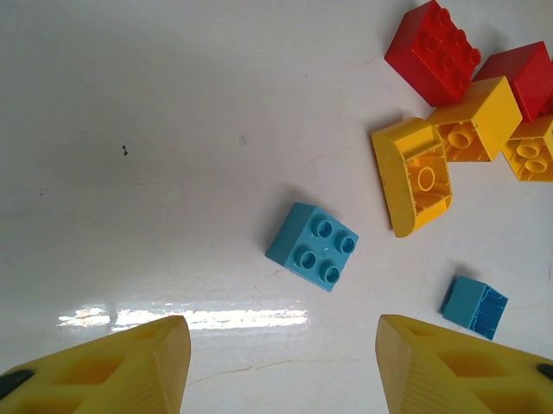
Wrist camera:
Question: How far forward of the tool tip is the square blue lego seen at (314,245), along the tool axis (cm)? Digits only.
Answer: 6.5

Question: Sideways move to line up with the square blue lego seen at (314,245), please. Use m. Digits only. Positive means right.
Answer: 0.015

